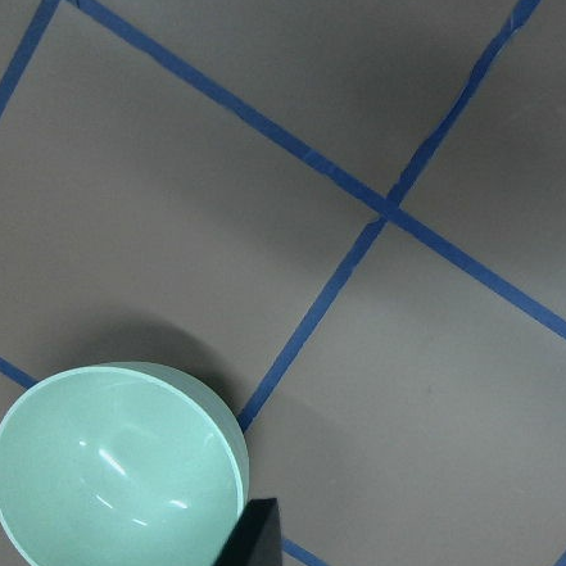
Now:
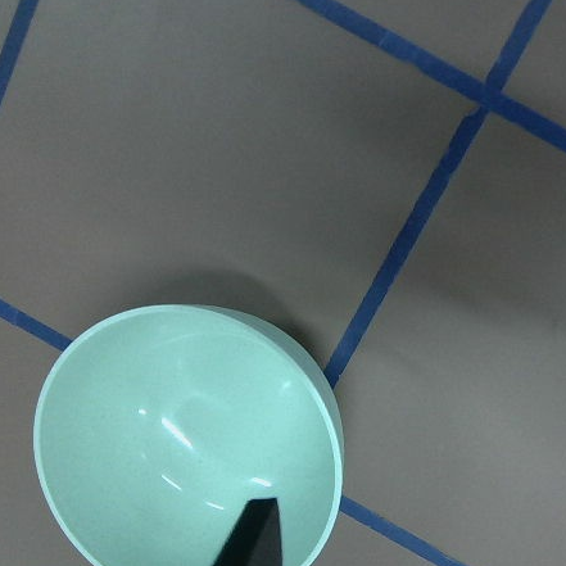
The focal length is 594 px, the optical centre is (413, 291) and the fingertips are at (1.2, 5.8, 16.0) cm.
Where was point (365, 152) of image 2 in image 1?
[284, 243]
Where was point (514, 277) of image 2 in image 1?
[399, 353]
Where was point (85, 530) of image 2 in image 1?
[27, 539]
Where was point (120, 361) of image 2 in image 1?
[65, 402]
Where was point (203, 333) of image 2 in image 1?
[136, 382]
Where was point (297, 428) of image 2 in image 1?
[212, 459]
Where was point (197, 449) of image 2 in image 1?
[127, 474]
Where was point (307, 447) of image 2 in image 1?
[220, 476]
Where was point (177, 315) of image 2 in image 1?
[113, 373]
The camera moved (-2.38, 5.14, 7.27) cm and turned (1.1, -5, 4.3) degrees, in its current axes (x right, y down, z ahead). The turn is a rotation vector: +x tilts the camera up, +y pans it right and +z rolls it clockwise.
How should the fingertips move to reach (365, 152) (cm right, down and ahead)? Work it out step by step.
Same point in image 1: (284, 243)
Lens distortion: small
With the camera's turn undone = (284, 243) rotated by (-1.1, 5, -4.3) degrees = (335, 263)
Parallax in y = 263 - 152 = 111 px
Pixels from centre = 263 - 291 = -28 px
Depth = (focal length · move down - pixels from centre · move ahead) / parallax = (594 · 5.14 - (-28) · 7.27) / 111 = (3053.16 - (-203.56)) / 111 = 3256.72 / 111 = 29.3 cm
Right of the camera = (x - centre x) · depth / focal length = (365 - 413) · 29.3 / 594 = -2.4 cm
Down from the camera = (y - centre y) · depth / focal length = (152 - 291) · 29.3 / 594 = -6.9 cm
Offset = (right, down, depth) - fingertips = (-2.4, -6.9, 29.3) - (1.2, 5.8, 16.0) = (-3.6, -12.7, 13.3) cm
If I closed now, would that point be between the fingertips? no
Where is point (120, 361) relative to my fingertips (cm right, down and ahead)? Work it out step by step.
Same point in image 1: (65, 402)
Lens distortion: small
With the camera's turn undone = (65, 402) rotated by (-1.1, 5, -4.3) degrees = (139, 431)
Parallax in y = 431 - 361 = 70 px
Pixels from centre = 431 - 291 = 140 px
Depth = (focal length · move down - pixels from centre · move ahead) / parallax = (594 · 5.14 - 140 · 7.27) / 70 = (3053.16 - 1017.8) / 70 = 2035.36 / 70 = 29.1 cm
Right of the camera = (x - centre x) · depth / focal length = (120 - 413) · 29.1 / 594 = -14.4 cm
Down from the camera = (y - centre y) · depth / focal length = (361 - 291) · 29.1 / 594 = 3.4 cm
Offset = (right, down, depth) - fingertips = (-14.4, 3.4, 29.1) - (1.2, 5.8, 16.0) = (-15.6, -2.4, 13.1) cm
If I closed now, would that point be between the fingertips? no
